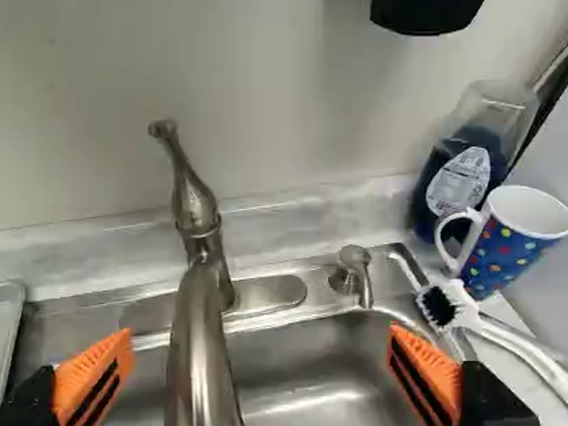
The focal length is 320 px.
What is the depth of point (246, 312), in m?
0.436
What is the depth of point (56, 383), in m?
0.129
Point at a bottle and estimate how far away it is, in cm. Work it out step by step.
Pixel: (471, 158)
Edge pixels: (435, 144), (504, 178)
Size in pixels = sqrt((504 - 435)^2 + (178 - 144)^2) = 77 px
Actual size ≈ 9.0 cm
Distance = focal length * actual size / size in pixels = 320 * 9.0 / 77 = 37.4 cm
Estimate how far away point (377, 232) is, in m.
0.522
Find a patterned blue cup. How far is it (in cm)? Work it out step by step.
Pixel: (519, 223)
Edge pixels: (485, 201), (527, 268)
Size in pixels = sqrt((527 - 485)^2 + (268 - 201)^2) = 79 px
Actual size ≈ 9.4 cm
Distance = focal length * actual size / size in pixels = 320 * 9.4 / 79 = 38.1 cm
